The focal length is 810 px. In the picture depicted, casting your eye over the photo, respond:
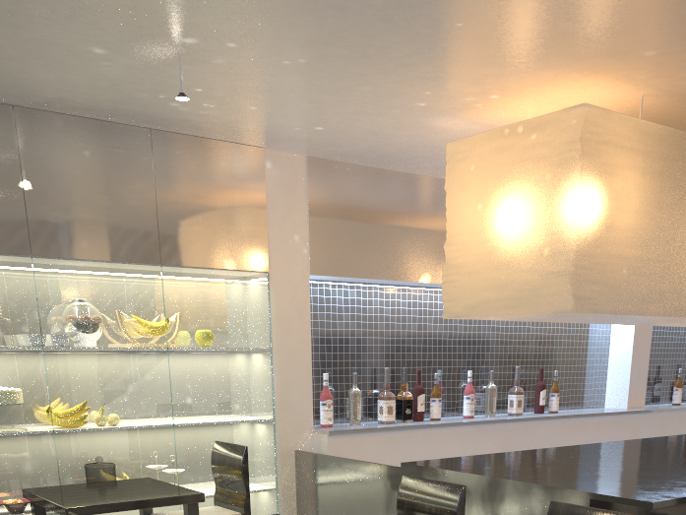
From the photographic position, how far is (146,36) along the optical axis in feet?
6.15

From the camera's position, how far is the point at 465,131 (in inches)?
99.4

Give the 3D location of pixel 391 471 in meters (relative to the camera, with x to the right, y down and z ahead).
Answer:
(0.13, 0.55, 2.28)

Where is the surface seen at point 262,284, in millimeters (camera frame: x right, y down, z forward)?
(-245, 78, 2677)

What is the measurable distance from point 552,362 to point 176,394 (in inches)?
71.4

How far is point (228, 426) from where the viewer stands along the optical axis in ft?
8.37

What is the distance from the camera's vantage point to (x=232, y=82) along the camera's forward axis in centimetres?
214

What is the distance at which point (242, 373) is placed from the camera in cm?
260

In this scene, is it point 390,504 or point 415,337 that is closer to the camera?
point 390,504

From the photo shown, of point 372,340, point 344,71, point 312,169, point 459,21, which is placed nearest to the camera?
point 459,21

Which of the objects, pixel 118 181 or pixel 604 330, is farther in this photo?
pixel 604 330

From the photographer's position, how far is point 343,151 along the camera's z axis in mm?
2761

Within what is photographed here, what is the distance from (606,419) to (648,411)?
0.28 m

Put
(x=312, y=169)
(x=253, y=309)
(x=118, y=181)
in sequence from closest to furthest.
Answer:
(x=118, y=181) < (x=253, y=309) < (x=312, y=169)

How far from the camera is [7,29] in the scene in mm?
1845

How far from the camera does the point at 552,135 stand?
6.80ft

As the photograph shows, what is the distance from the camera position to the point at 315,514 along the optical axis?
8.47 feet

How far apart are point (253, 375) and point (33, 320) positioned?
2.14ft

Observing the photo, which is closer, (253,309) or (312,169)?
(253,309)

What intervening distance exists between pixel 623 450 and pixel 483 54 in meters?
1.23

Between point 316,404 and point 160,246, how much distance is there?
755 millimetres

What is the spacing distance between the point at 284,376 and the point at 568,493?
117cm

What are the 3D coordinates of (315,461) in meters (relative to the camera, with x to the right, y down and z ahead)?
(-0.09, 0.60, 2.59)
